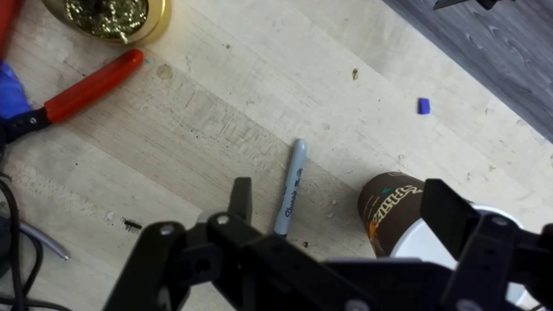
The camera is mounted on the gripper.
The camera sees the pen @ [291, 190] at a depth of 0.27 m.
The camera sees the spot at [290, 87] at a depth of 0.27 m.
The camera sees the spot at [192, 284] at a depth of 0.11 m.
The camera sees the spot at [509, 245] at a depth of 0.09 m.
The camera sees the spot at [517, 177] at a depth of 0.30 m.
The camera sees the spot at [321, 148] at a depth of 0.28 m.
